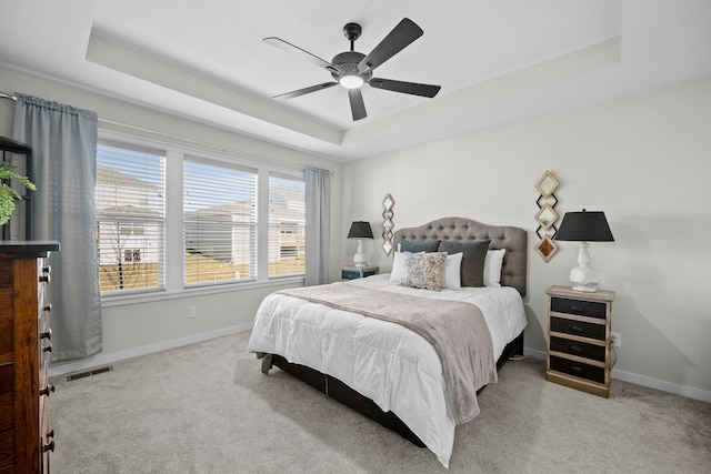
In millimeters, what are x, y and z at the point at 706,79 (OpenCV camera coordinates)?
(2755, -1240, 2512)

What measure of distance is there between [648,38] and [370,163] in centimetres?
333

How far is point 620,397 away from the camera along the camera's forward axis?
8.12 ft

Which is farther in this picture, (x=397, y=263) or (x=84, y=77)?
(x=397, y=263)

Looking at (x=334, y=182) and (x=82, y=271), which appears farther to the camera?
(x=334, y=182)

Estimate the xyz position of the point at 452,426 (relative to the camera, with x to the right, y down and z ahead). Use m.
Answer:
(0.52, 1.02, 1.72)

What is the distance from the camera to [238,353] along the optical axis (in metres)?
3.30

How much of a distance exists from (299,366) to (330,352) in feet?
1.78

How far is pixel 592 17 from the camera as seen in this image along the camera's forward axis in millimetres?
2135

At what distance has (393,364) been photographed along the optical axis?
183 cm

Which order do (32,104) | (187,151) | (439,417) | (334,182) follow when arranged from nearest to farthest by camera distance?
(439,417), (32,104), (187,151), (334,182)

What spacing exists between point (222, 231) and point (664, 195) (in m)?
4.40

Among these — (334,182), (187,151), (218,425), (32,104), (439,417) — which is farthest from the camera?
(334,182)

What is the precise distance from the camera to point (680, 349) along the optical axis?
2.59m

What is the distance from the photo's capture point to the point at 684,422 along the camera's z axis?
215 cm

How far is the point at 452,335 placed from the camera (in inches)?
77.7

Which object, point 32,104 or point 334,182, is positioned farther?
point 334,182

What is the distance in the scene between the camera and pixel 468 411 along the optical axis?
175 centimetres

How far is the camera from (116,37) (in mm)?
2406

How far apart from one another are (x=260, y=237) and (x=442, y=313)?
2.85 metres

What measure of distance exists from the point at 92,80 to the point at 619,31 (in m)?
4.10

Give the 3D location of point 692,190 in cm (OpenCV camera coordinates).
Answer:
(268, -37, 254)

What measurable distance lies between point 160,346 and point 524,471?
3.36 meters
